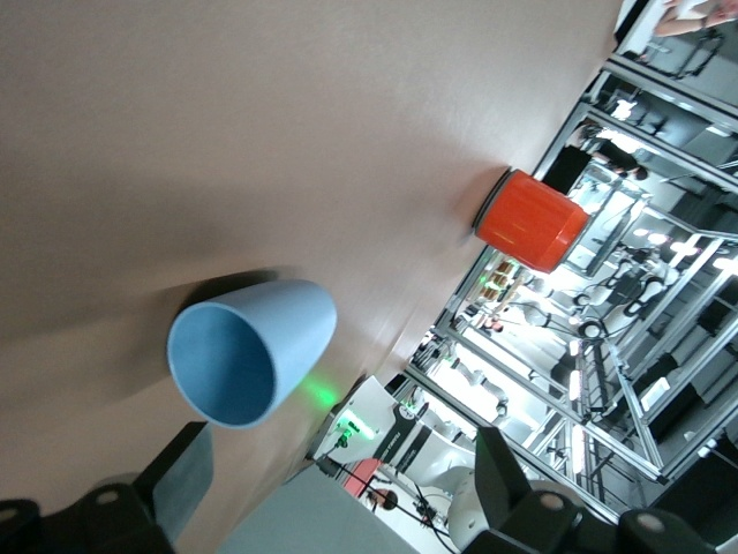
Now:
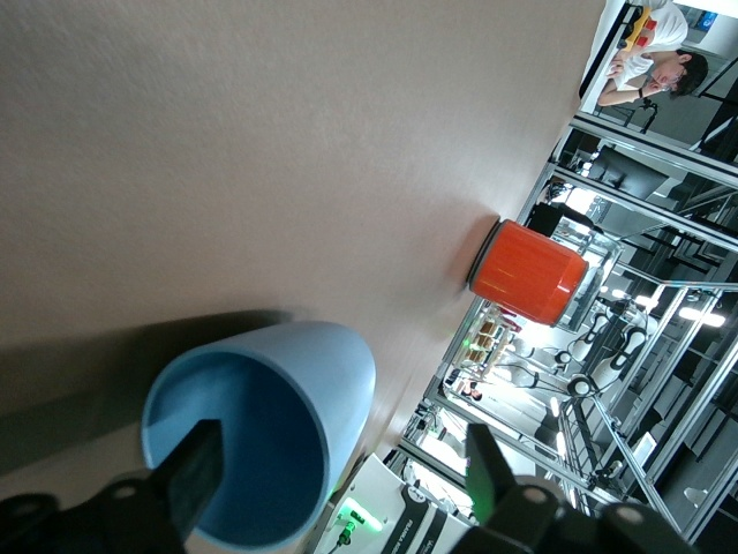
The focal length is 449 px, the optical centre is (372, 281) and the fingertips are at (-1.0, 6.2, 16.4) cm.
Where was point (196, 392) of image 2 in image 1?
[201, 335]
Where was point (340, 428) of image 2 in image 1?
[293, 368]
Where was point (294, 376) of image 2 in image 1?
[260, 329]
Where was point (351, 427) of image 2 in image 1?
[303, 367]
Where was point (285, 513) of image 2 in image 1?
[255, 407]
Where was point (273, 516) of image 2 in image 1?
[248, 409]
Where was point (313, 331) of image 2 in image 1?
[285, 290]
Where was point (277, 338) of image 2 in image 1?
[251, 300]
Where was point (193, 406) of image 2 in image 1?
[200, 345]
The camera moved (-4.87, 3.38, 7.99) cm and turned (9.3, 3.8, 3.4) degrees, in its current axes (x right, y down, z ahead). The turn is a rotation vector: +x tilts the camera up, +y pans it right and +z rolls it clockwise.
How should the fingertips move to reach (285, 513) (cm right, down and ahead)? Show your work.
Same point in image 1: (255, 407)
Lens distortion: small
With the camera's turn undone = (255, 407) rotated by (-9.3, -3.8, -3.4) degrees = (225, 502)
Shift in x = 225 - 285 = -60 px
Pixels from centre = 225 - 372 = -147 px
Depth = (focal length · move right - pixels from centre · move ahead) / shift = (449 · (-4.87) - (-147) · 7.99) / (-60) = (-2186.63 - (-1174.53)) / (-60) = -1012.1 / (-60) = 16.9 cm
Right of the camera = (x - centre x) · depth / focal length = (285 - 372) · 16.9 / 449 = -3.3 cm
Down from the camera = (y - centre y) · depth / focal length = (513 - 281) · 16.9 / 449 = 8.7 cm
From the fingertips = (right, down, depth) - fingertips = (-3.3, 8.7, 16.9) - (-1.0, 6.2, 16.4) = (-2.3, 2.5, 0.5) cm
Would the fingertips close on that exact spot? no
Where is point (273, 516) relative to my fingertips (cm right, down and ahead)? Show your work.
Same point in image 1: (248, 409)
Lens distortion: small
With the camera's turn undone = (248, 409) rotated by (-9.3, -3.8, -3.4) degrees = (217, 505)
Shift in x = 217 - 273 = -56 px
Pixels from centre = 217 - 372 = -155 px
Depth = (focal length · move right - pixels from centre · move ahead) / shift = (449 · (-4.87) - (-155) · 7.99) / (-56) = (-2186.63 - (-1238.45)) / (-56) = -948.18 / (-56) = 16.9 cm
Right of the camera = (x - centre x) · depth / focal length = (273 - 372) · 16.9 / 449 = -3.7 cm
Down from the camera = (y - centre y) · depth / focal length = (516 - 281) · 16.9 / 449 = 8.8 cm
From the fingertips = (right, down, depth) - fingertips = (-3.7, 8.8, 16.9) - (-1.0, 6.2, 16.4) = (-2.7, 2.6, 0.5) cm
Would the fingertips close on that exact spot? no
